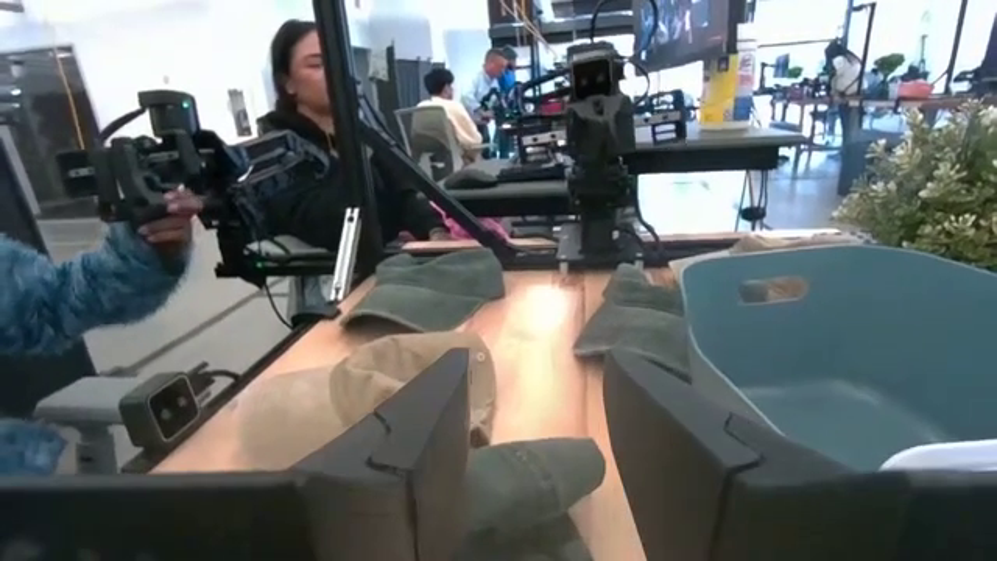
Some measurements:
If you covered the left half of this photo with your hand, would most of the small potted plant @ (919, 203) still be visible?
Yes
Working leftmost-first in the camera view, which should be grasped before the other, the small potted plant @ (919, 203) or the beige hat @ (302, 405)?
The beige hat
